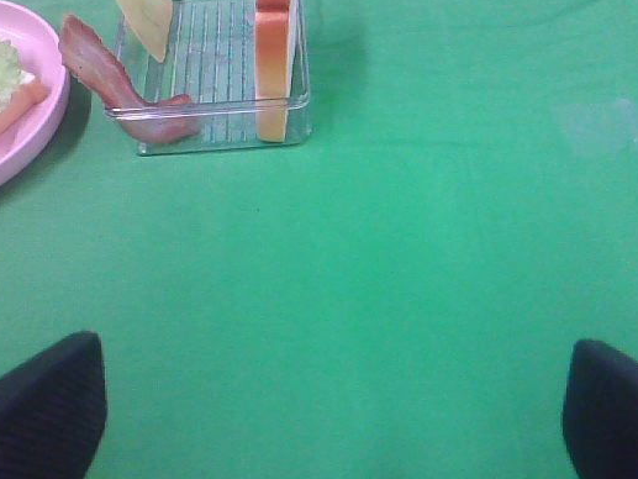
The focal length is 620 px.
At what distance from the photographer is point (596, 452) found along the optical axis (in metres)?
0.11

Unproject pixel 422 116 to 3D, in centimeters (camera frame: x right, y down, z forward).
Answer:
(7.5, -8.9, 44.3)

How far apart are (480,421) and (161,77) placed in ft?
1.08

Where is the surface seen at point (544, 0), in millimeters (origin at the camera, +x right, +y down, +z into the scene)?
(188, -199, 506)

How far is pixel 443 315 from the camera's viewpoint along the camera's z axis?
36.2cm

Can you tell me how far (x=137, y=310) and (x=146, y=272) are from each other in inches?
1.00

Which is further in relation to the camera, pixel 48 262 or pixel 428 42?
pixel 428 42

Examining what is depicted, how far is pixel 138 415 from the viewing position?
1.112ft

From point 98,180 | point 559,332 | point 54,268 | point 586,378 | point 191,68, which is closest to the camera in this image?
point 586,378

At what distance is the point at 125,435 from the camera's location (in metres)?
0.33

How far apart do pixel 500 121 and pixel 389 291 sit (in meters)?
0.16

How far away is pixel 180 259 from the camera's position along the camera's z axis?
38.7 cm

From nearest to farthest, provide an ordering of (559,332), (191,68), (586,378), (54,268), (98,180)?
1. (586,378)
2. (559,332)
3. (54,268)
4. (98,180)
5. (191,68)

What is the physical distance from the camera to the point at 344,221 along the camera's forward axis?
398 millimetres

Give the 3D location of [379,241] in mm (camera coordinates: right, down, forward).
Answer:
(38, 1, 389)

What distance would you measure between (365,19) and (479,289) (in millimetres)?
254

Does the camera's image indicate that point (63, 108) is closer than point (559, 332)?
No

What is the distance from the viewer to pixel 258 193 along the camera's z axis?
0.41 m

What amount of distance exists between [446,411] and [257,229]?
16.0 cm

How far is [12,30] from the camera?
18.93 inches

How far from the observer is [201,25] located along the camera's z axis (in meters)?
0.50

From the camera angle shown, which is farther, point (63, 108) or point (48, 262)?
point (63, 108)

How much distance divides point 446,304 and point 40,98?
0.32m
